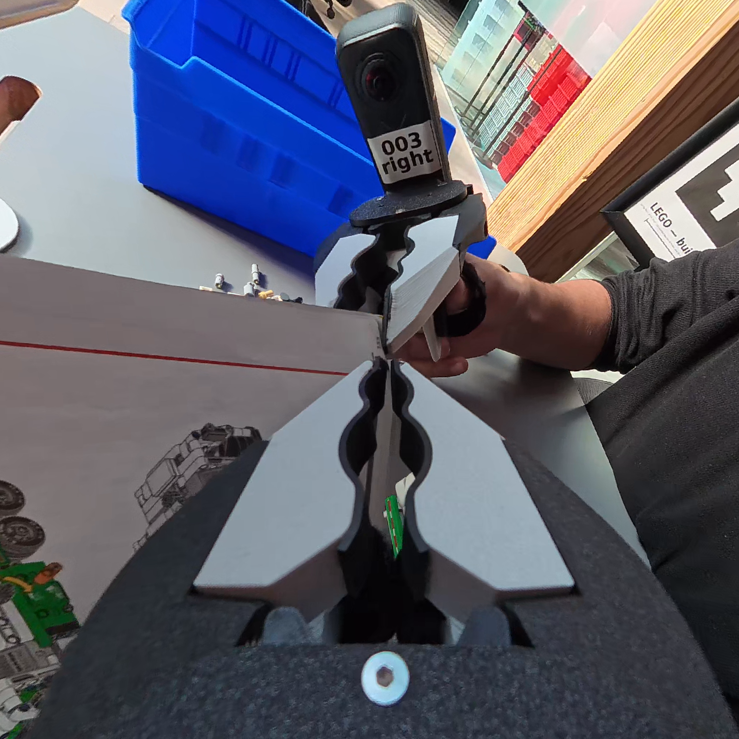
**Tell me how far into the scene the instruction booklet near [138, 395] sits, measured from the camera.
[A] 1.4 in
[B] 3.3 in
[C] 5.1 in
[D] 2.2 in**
C

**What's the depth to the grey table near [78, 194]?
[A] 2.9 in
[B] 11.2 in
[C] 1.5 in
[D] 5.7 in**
B

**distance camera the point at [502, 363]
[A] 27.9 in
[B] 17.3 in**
B

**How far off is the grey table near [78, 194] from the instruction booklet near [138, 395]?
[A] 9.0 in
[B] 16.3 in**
A

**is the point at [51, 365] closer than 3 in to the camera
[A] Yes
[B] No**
B

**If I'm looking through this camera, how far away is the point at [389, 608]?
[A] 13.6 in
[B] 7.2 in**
B

